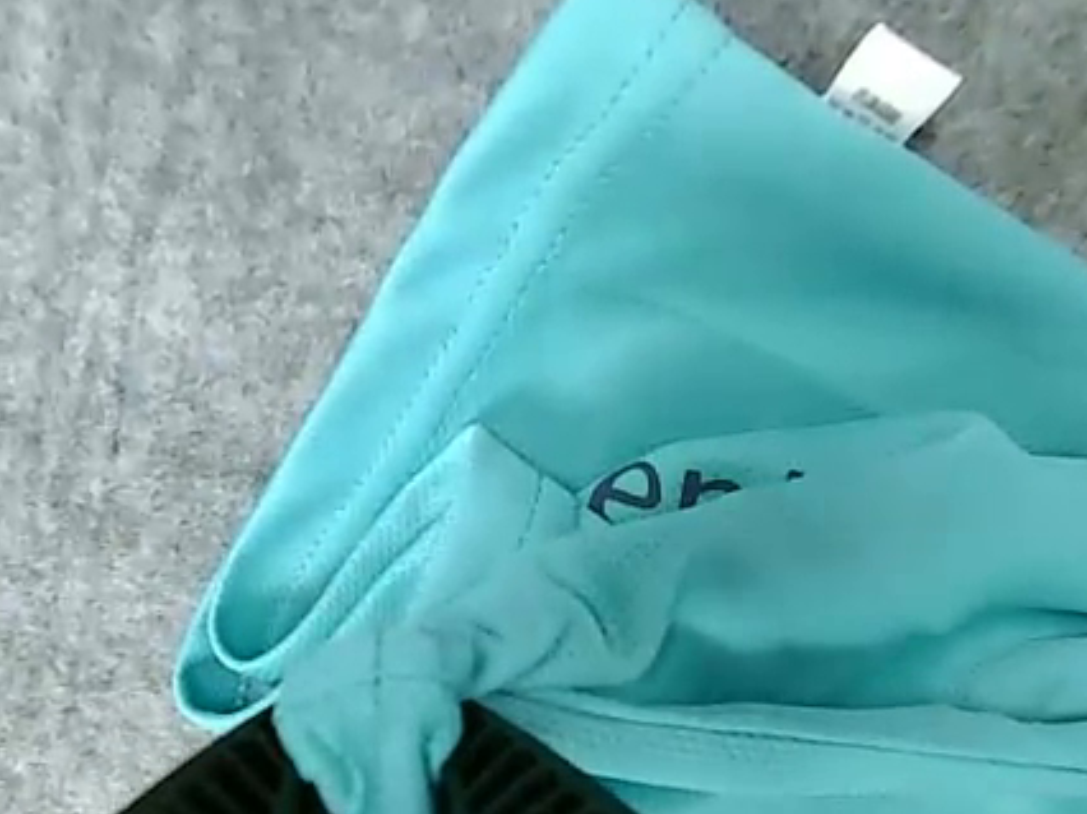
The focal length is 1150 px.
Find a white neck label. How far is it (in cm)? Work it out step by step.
Location: (884, 88)
Endpoints: (847, 57), (931, 114)
Span in the image = sqrt((931 - 847)^2 + (114 - 57)^2) = 102 px
Physical span: about 1.3 cm
Distance = focal length * physical span / span in the image = 1150 * 1.3 / 102 = 14.7 cm
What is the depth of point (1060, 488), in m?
0.162
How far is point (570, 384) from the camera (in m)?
0.170
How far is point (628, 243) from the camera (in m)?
0.159
